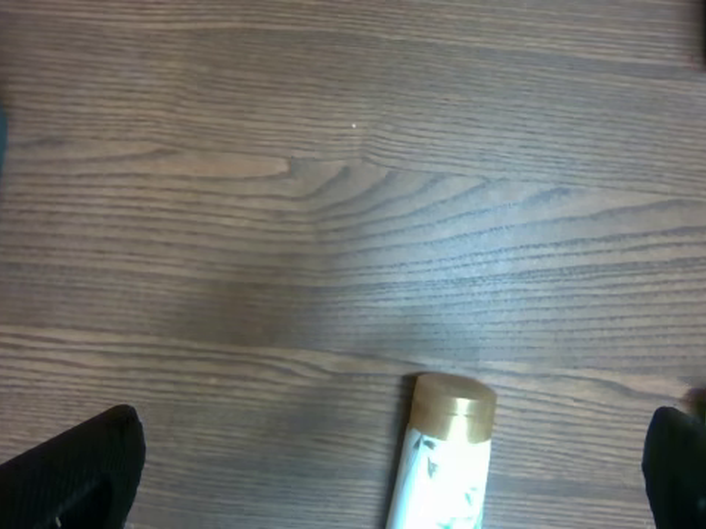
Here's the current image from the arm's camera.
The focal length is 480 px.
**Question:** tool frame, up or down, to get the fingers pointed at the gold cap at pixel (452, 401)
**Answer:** The gripper should go down.

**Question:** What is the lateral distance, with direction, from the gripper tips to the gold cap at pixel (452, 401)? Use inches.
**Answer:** 1.4in right, approximately.

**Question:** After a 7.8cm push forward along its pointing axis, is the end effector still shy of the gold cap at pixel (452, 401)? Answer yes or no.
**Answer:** Yes

